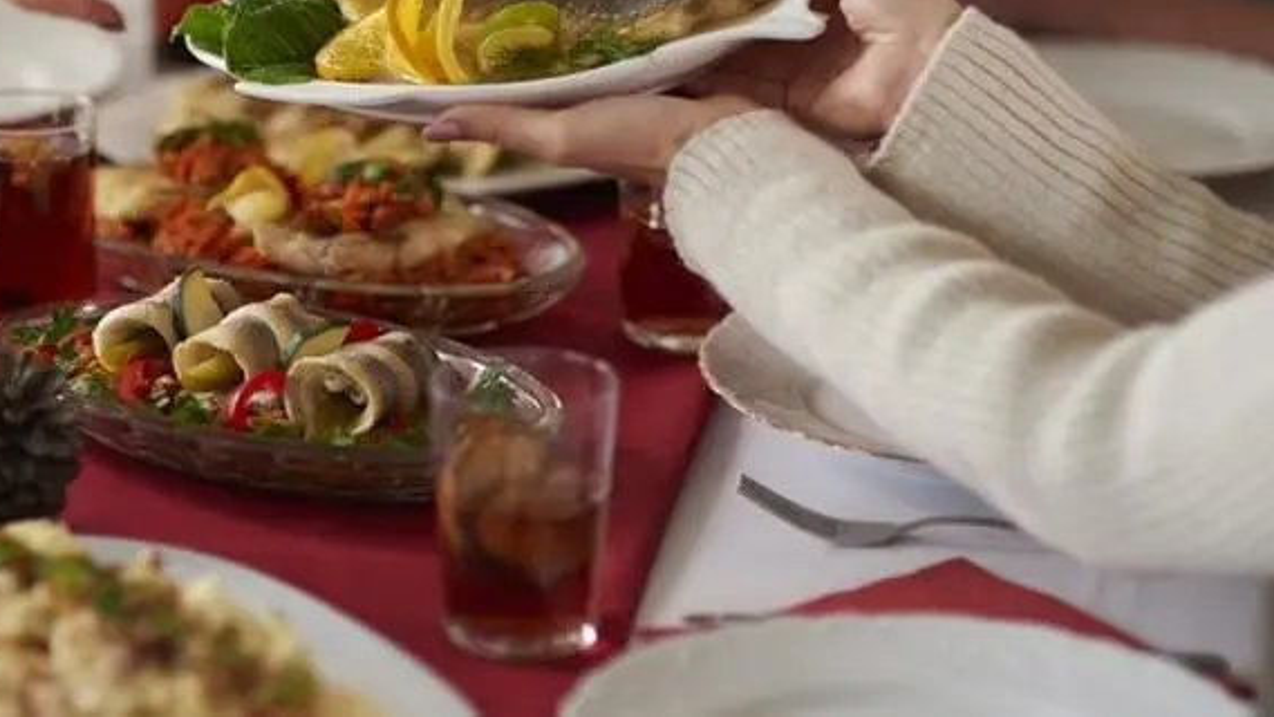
In camera coordinates, the glass serving bowl at (272, 451) has a depth of 6 ft.
In camera coordinates, the white ceramic platter at (574, 86) has a depth of 6 ft.
In camera coordinates, the fish fillet dish has a depth of 6 ft.
In camera coordinates, the folded napkin at (957, 601) has a depth of 6 ft.
In camera coordinates, the point at (25, 169) has a depth of 7 ft.
